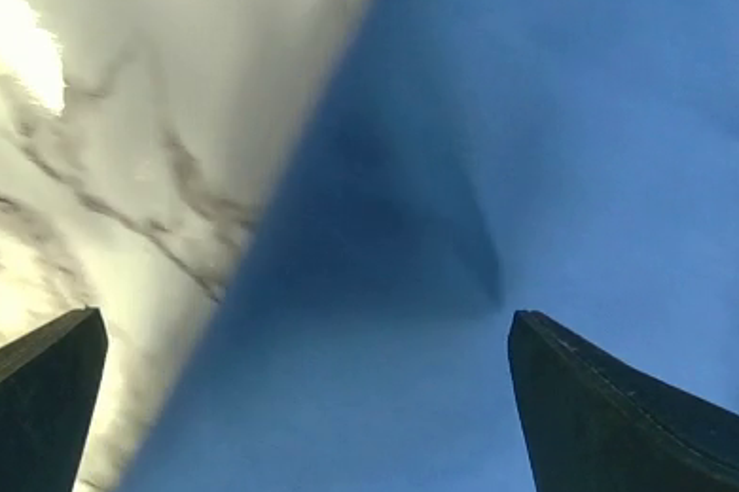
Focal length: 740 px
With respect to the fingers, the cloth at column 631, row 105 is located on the right.
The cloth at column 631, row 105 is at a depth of 17 centimeters.
